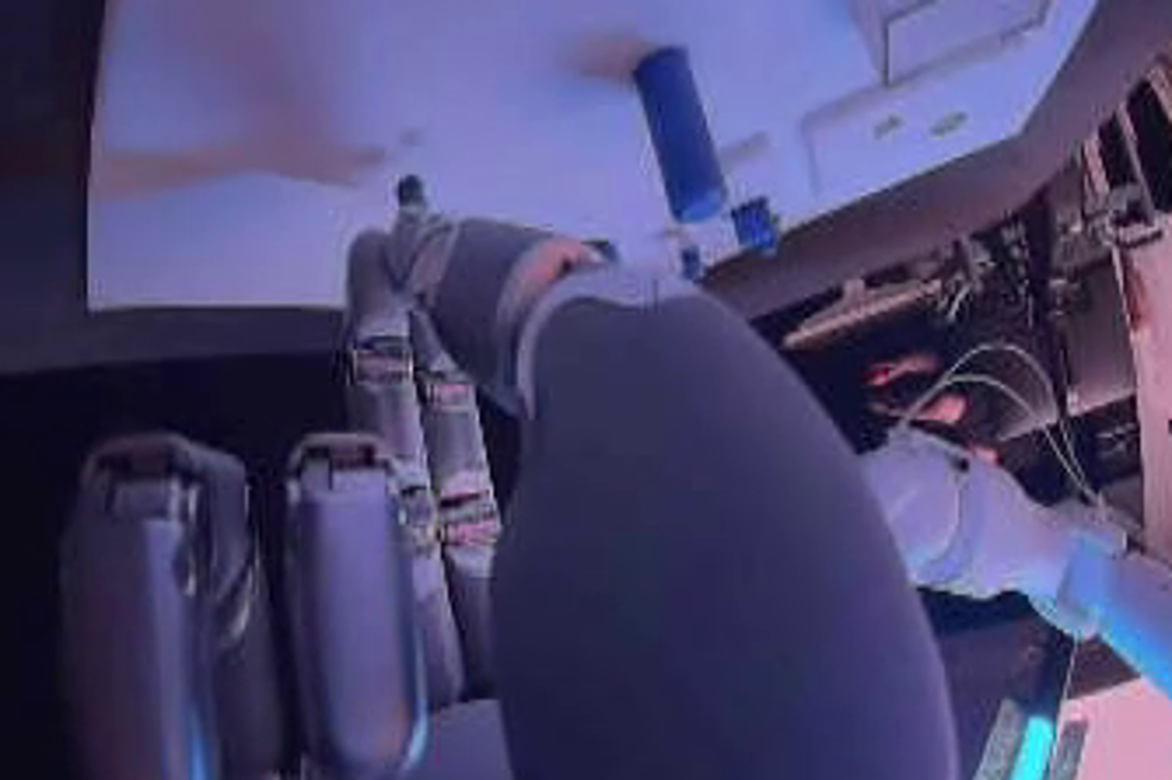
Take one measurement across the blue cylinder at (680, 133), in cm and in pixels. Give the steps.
Real size ~ 4.1 cm
Opposite edges: (658, 50), (704, 218)
Size in pixels = sqrt((704 - 658)**2 + (218 - 50)**2) = 174 px
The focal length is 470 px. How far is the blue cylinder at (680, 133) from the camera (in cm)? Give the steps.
Depth = focal length * real size / size in pixels = 470 * 4.1 / 174 = 11.1 cm
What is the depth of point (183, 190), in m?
0.113
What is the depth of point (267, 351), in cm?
28.6
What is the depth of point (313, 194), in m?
0.144
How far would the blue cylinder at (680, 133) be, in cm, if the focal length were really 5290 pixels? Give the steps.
Depth = focal length * real size / size in pixels = 5290 * 4.1 / 174 = 124.6 cm
